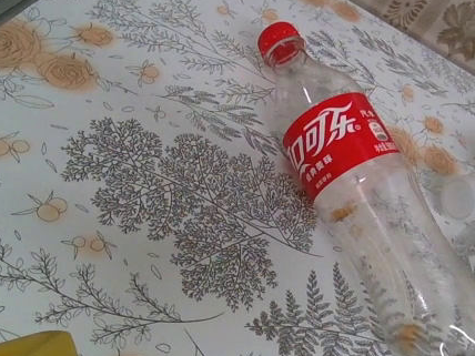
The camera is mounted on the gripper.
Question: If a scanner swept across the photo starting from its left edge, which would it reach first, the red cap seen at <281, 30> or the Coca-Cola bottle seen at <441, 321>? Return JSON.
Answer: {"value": "the red cap"}

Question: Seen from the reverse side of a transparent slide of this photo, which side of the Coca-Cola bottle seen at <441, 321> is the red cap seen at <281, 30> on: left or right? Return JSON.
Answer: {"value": "right"}

